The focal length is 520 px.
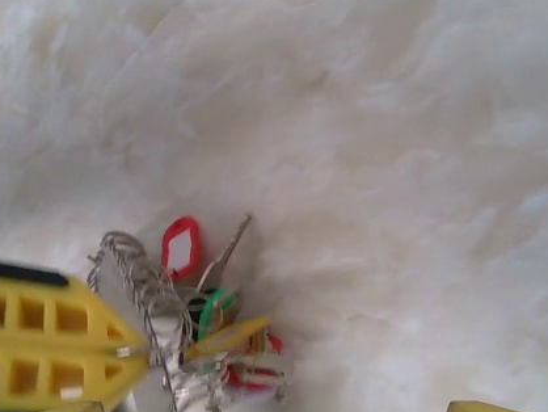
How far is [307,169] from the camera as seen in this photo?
0.810ft

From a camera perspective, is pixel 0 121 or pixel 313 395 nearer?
pixel 313 395

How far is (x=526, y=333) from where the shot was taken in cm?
17.9

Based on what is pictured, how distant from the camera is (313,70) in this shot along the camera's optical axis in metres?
0.259

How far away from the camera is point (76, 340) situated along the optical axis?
15.7 cm

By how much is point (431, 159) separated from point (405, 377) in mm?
89

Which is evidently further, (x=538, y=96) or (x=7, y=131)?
(x=7, y=131)

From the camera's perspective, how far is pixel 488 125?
205mm

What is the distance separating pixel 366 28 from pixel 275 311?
14.0 centimetres

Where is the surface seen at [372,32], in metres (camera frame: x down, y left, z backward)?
(-0.081, -0.046, -0.245)

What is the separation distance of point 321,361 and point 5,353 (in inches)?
4.93

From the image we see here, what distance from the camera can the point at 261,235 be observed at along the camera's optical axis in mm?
253

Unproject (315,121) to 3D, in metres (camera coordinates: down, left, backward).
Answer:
(-0.041, -0.020, -0.251)

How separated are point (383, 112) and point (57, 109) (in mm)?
257

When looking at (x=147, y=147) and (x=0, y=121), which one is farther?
(x=0, y=121)

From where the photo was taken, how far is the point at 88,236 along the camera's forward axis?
1.072 feet

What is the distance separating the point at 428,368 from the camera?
7.67 inches
